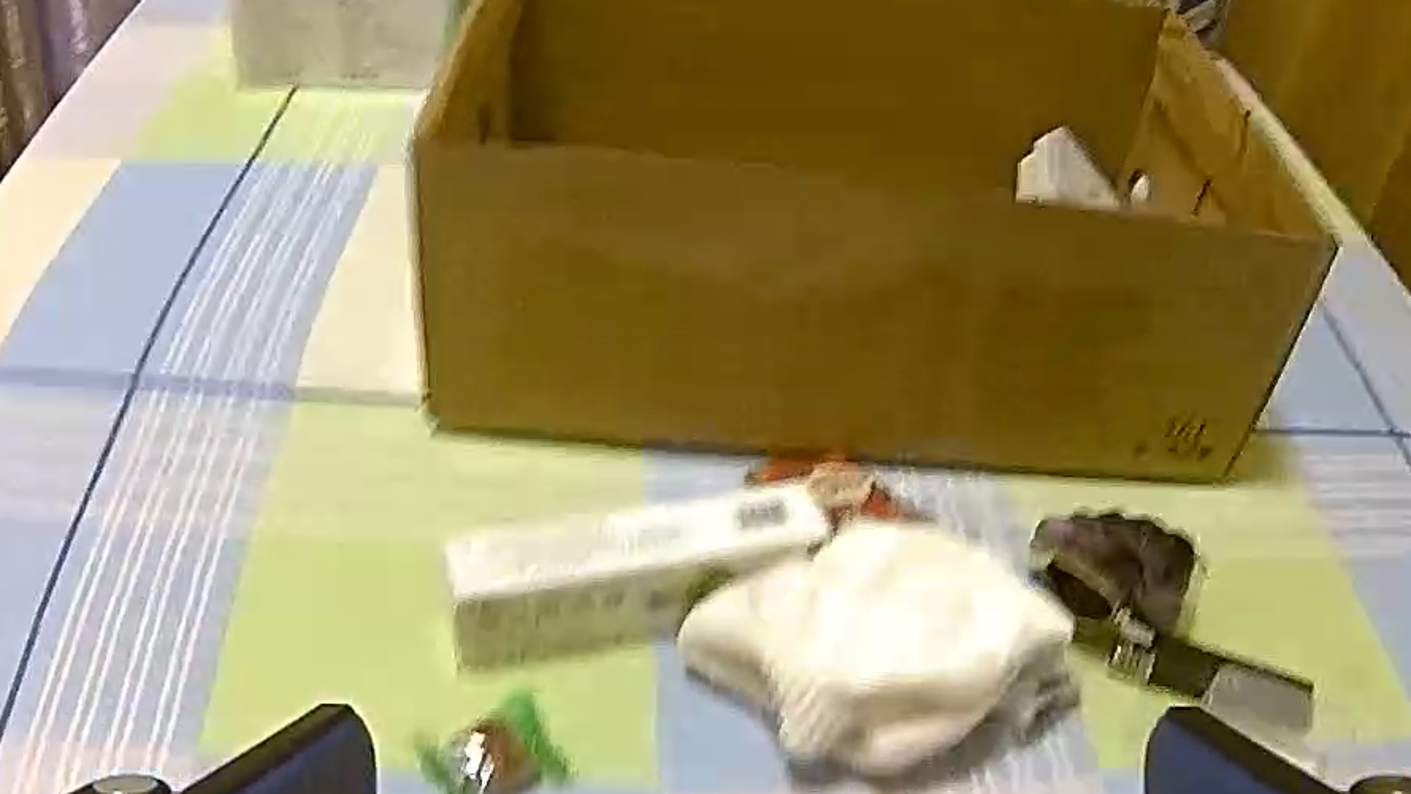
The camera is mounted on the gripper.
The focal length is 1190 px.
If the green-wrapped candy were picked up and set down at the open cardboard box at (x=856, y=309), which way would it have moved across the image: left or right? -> Right.
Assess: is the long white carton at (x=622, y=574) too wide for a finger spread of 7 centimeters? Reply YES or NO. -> NO.
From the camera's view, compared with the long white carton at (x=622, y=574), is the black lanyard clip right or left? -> Right.
